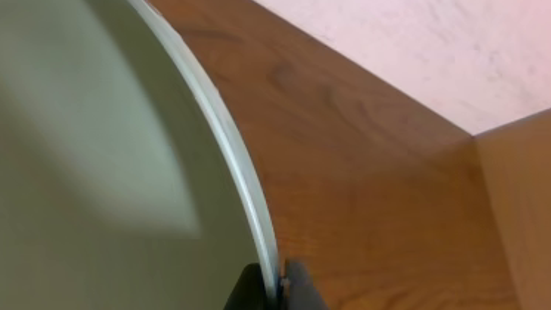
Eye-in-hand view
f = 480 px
Operator: Find the depth of pixel (440, 138). Measure in millimetres. A rough figure will do. Say it as you would aloud.
Robot: Eight hundred three millimetres
Operator: What is the depth value of pixel (442, 202)? Measure in millimetres. A rough figure will do. Say it as you would aloud.
Robot: Seven hundred nineteen millimetres
Operator: is pixel (529, 192) closer than 1100 millimetres to the camera
Write 1 for yes and 0 for no.
Robot: 1
